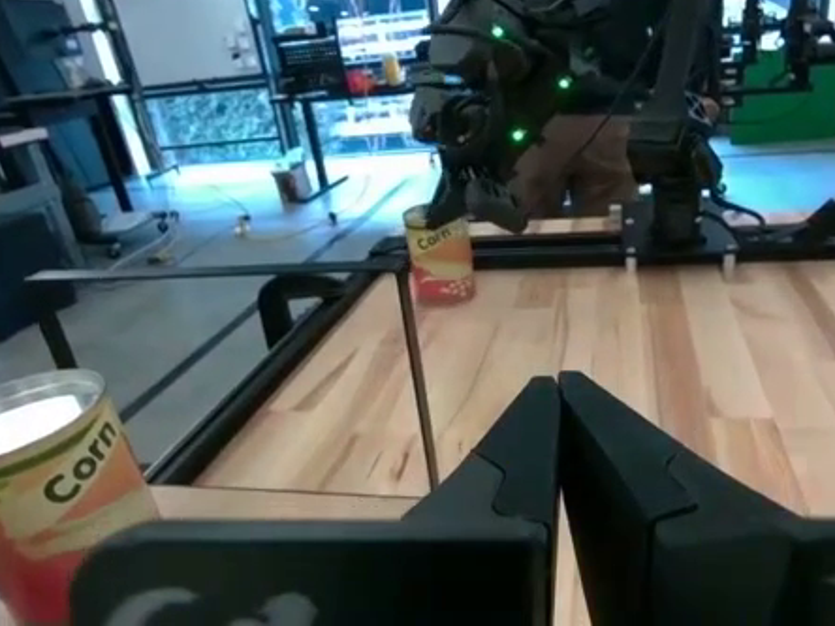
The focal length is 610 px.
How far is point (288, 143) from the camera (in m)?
4.531
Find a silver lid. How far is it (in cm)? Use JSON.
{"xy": [12, 416], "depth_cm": 26.0}
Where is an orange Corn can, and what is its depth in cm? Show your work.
Position in the image: (439, 247)
Edges: (410, 257), (470, 251)
Apparent span = √((470 − 410)² + (257 − 251)²) = 60 px
True span ≈ 6.2 cm
Distance from the camera = focal length × true span ÷ apparent span = 610 × 6.2 ÷ 60 = 63.0 cm
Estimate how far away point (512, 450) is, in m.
0.074
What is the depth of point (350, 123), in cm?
447.5
